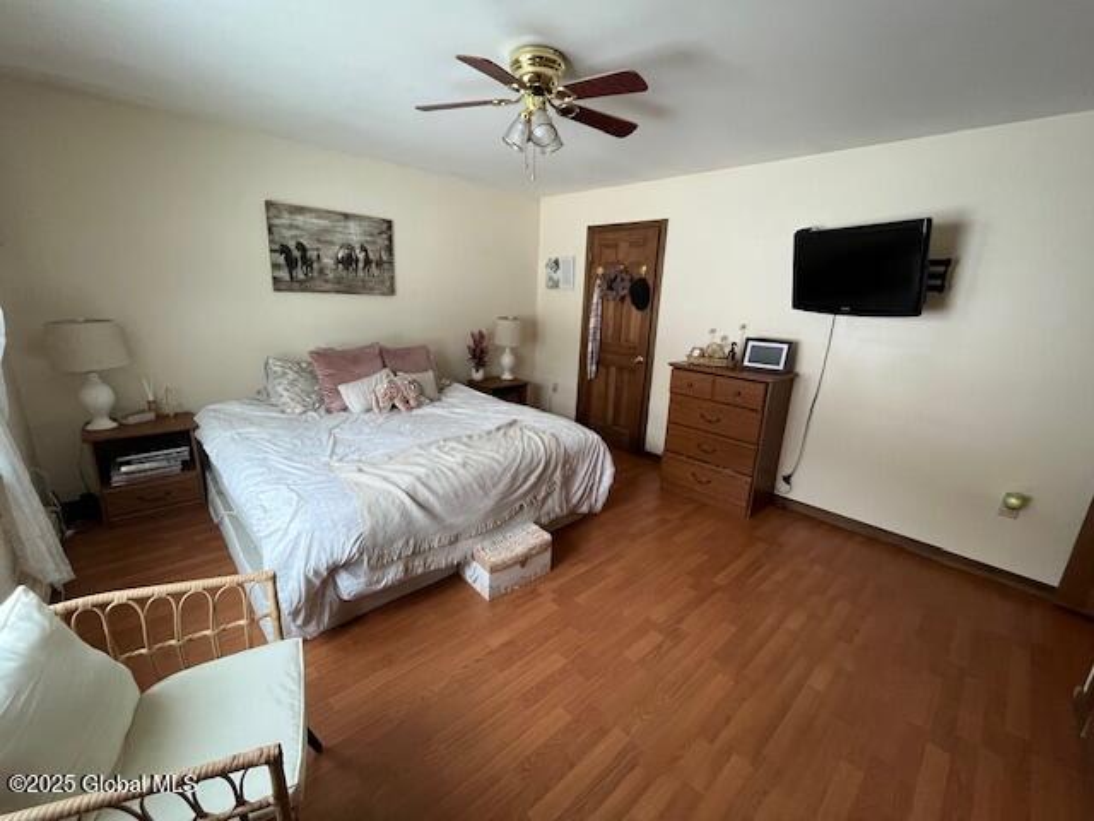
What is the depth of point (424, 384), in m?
3.252
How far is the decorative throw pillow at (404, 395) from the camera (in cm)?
295.7
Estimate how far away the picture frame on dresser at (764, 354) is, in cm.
300.8
